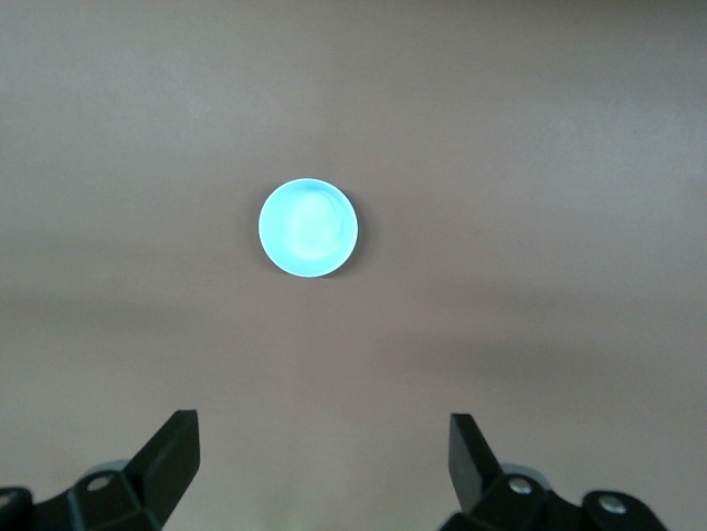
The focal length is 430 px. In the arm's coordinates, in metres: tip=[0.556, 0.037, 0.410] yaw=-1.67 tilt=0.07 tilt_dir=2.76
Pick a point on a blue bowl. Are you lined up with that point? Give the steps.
Blue bowl: at (307, 227)
Where the gripper would land: (350, 257)
Gap right in the picture ≈ -0.055 m
Gap up in the picture ≈ 0.041 m
Picture right, in the arm's axes = (cos(yaw), sin(yaw)) = (cos(-1.67), sin(-1.67)) = (-0.099, -0.995)
Picture up, in the arm's axes = (-sin(yaw), cos(yaw)) = (0.995, -0.099)
Move = gap right · picture right + gap up · picture up = -0.055 · (-0.099, -0.995) + 0.041 · (0.995, -0.099) = (0.046, 0.051) m
Target = tip + move = (0.556, 0.037) + (0.046, 0.051) = (0.602, 0.088) m
Distance to move = √(0.046² + 0.051²) = 0.069 m
Lined up (within 0.02 m)? 0.069 ≥ 0.02, so no
